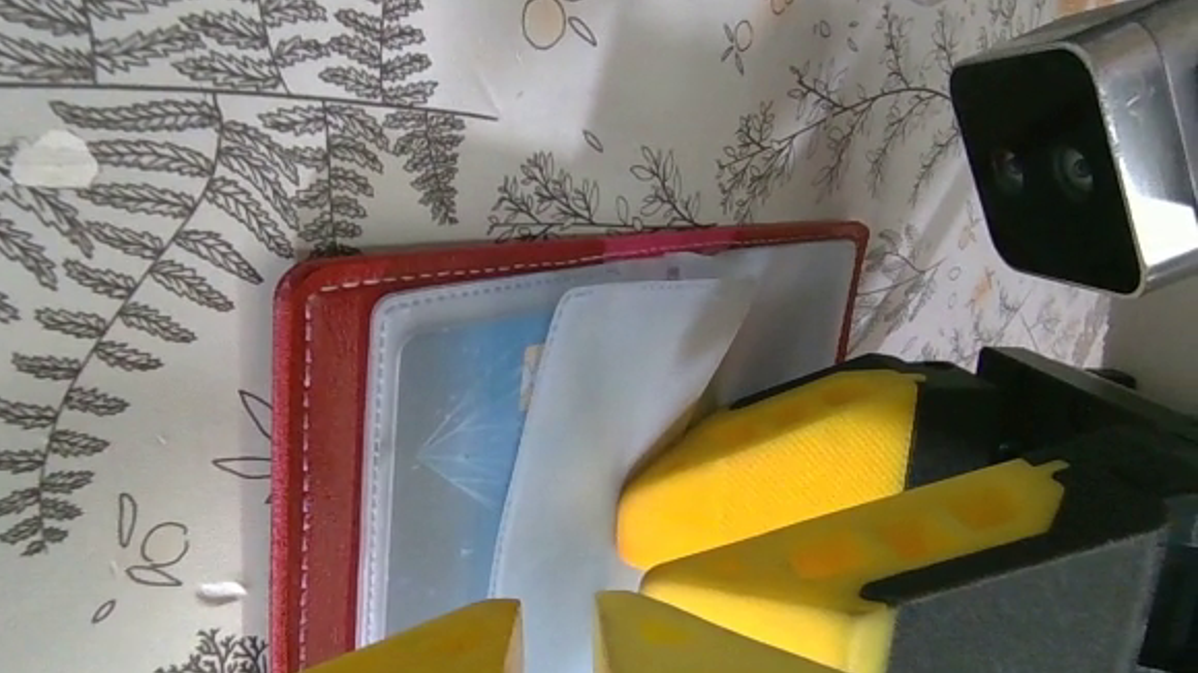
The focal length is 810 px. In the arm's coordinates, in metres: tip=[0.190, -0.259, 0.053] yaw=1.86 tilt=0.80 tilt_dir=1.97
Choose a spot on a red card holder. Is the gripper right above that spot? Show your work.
Red card holder: pixel (327, 298)
Spot straight below the gripper: (386, 519)
Gap right in the picture ~ -0.005 m
Gap up in the picture ~ 0.035 m
Picture right, in the arm's axes = (cos(yaw), sin(yaw)) = (cos(1.86), sin(1.86)) = (-0.285, 0.958)
Picture up, in the arm's axes = (-sin(yaw), cos(yaw)) = (-0.958, -0.285)
Move = gap right * picture right + gap up * picture up = -0.005 * (-0.285, 0.958) + 0.035 * (-0.958, -0.285) = (-0.032, -0.015) m
Target = tip + move = (0.190, -0.259) + (-0.032, -0.015) = (0.158, -0.274) m
Length of the move = sqrt((-0.032)**2 + (-0.015)**2) = 0.035 m
Lined up (within 0.02 m)? 0.035 >= 0.02, so no
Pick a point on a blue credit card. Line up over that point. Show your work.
Blue credit card: pixel (465, 374)
Spot straight below the gripper: (386, 519)
Gap right in the picture ~ 0.015 m
Gap up in the picture ~ 0.019 m
Picture right, in the arm's axes = (cos(yaw), sin(yaw)) = (cos(1.86), sin(1.86)) = (-0.285, 0.958)
Picture up, in the arm's axes = (-sin(yaw), cos(yaw)) = (-0.958, -0.285)
Move = gap right * picture right + gap up * picture up = 0.015 * (-0.285, 0.958) + 0.019 * (-0.958, -0.285) = (-0.022, 0.009) m
Target = tip + move = (0.190, -0.259) + (-0.022, 0.009) = (0.168, -0.250) m
Length of the move = sqrt((-0.022)**2 + 0.009**2) = 0.024 m
Lined up to begin with (within 0.02 m)? 0.024 >= 0.02, so no
